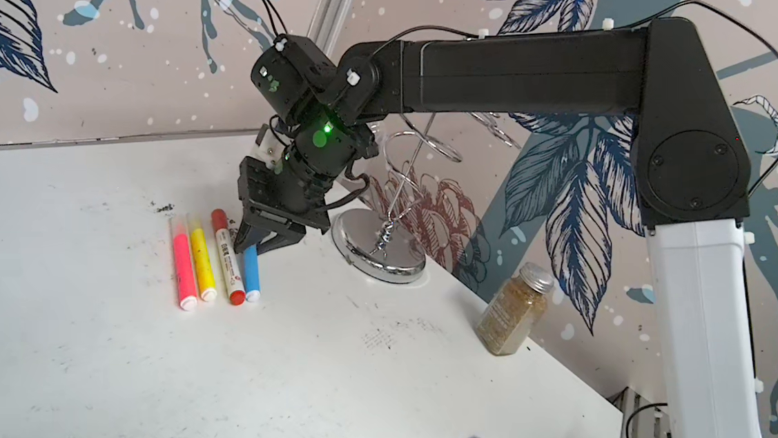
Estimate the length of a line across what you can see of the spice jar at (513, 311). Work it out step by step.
Real span ~ 12.2 cm
Edge pixels: (487, 349), (543, 269)
Apparent span = sqrt((543 - 487)**2 + (349 - 269)**2) = 98 px
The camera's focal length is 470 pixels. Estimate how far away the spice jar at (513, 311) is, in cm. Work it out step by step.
Depth = focal length * real span / apparent span = 470 * 12.2 / 98 = 58.5 cm
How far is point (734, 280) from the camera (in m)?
0.305
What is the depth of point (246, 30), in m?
0.769
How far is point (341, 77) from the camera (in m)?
0.400
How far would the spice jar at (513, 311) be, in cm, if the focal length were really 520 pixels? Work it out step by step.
Depth = focal length * real span / apparent span = 520 * 12.2 / 98 = 64.7 cm
